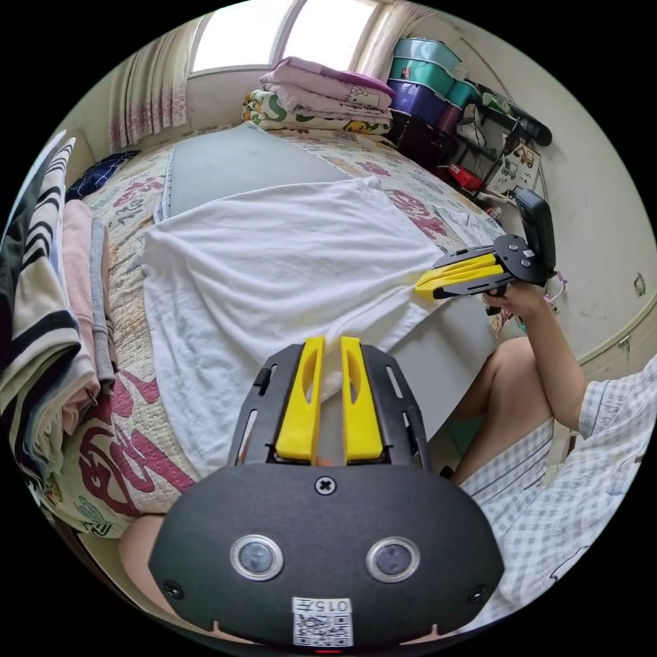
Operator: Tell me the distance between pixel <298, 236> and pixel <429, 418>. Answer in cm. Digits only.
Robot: 26.2
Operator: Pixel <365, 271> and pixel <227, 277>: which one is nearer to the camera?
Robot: pixel <227, 277>
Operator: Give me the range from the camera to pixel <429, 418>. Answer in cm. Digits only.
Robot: 17.1
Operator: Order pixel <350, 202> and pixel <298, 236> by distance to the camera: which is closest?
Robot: pixel <298, 236>
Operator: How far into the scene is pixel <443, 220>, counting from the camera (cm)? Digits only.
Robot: 41.6
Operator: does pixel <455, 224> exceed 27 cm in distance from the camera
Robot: Yes.
